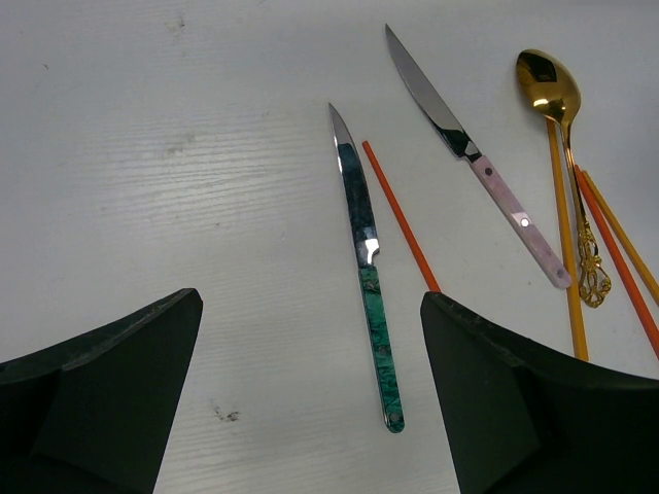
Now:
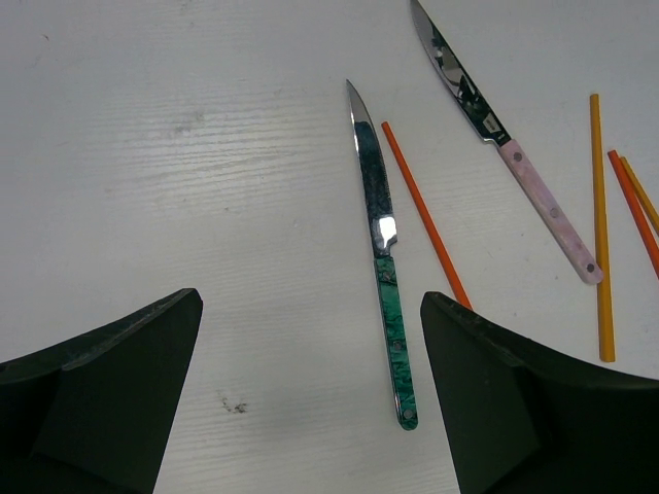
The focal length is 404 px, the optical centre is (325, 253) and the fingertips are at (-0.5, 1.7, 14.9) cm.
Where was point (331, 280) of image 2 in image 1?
[318, 290]
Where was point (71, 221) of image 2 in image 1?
[67, 238]
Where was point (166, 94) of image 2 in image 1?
[159, 117]
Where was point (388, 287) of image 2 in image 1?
[372, 295]
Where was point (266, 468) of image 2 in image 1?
[258, 476]
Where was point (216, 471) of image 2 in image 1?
[209, 480]
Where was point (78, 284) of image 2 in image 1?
[74, 299]
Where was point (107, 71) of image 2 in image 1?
[103, 96]
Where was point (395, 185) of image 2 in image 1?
[377, 200]
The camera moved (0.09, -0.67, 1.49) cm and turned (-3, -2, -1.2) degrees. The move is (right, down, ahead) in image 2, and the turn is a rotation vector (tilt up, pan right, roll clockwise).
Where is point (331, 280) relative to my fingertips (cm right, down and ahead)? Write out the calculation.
Match in image 1: (318, 290)
Lens distortion: small
With the camera's turn undone = (318, 290) rotated by (3, 2, 1.2) degrees = (332, 269)
Disparity in y = 269 - 280 = -11 px
Pixels from centre = 269 - 253 = 16 px
Depth = (focal length · move down - pixels from centre · move ahead) / disparity = (404 · (-0.67) - 16 · 1.49) / (-11) = (-270.68 - 23.84) / (-11) = -294.52 / (-11) = 26.8 cm
Right of the camera = (x - centre x) · depth / focal length = (331 - 325) · 26.8 / 404 = 0.4 cm
Down from the camera = (y - centre y) · depth / focal length = (280 - 253) · 26.8 / 404 = 1.8 cm
Offset = (right, down, depth) - fingertips = (0.4, 1.8, 26.8) - (-0.5, 1.7, 14.9) = (0.9, 0.1, 11.9) cm
Between the fingers? no
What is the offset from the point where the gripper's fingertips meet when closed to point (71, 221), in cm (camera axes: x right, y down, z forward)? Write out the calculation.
Match in image 1: (67, 238)
Lens distortion: small
With the camera's turn undone = (67, 238) rotated by (3, 2, 1.2) degrees = (86, 212)
Disparity in x = 86 - 71 = 15 px
Pixels from centre = 86 - 325 = -239 px
Depth = (focal length · move right - pixels from centre · move ahead) / disparity = (404 · 0.09 - (-239) · 1.49) / 15 = (36.36 - (-356.11)) / 15 = 392.47 / 15 = 26.2 cm
Right of the camera ≈ -16.7 cm
Down from the camera ≈ -2.1 cm
Offset = (right, down, depth) - fingertips = (-16.7, -2.1, 26.2) - (-0.5, 1.7, 14.9) = (-16.2, -3.8, 11.3) cm
Between the fingers? no
